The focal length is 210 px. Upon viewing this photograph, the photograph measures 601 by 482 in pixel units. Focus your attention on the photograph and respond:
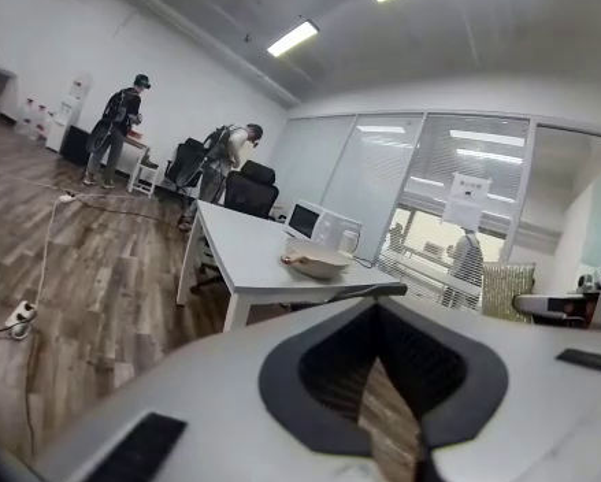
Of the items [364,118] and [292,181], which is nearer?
[364,118]

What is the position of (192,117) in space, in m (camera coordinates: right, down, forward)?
(-2.032, -2.014, 3.247)

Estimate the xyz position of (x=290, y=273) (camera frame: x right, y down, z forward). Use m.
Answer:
(-0.039, 0.126, 0.841)

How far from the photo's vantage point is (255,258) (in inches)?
33.74

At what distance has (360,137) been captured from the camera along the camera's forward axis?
90.67 inches

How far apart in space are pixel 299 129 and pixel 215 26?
235.9 centimetres

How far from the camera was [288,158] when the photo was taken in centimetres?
353.1

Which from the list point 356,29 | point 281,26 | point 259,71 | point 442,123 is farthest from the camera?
point 259,71

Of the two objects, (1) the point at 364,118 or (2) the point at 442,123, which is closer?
(2) the point at 442,123

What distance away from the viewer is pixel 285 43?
2084mm

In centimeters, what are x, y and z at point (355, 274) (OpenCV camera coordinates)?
(27.9, 18.4, 107.7)

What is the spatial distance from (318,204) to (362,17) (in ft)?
8.73

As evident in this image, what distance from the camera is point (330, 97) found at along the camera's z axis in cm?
294.6

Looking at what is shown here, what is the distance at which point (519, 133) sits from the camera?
902 mm

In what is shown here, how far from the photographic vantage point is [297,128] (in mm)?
3541

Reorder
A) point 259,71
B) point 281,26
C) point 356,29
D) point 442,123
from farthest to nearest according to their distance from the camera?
1. point 259,71
2. point 281,26
3. point 356,29
4. point 442,123

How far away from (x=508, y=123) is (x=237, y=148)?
2.78 metres

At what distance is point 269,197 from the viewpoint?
2.04m

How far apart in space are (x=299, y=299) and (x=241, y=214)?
0.96 meters

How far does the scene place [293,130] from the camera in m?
3.65

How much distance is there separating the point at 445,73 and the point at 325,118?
196.9cm

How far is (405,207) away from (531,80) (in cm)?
186.2
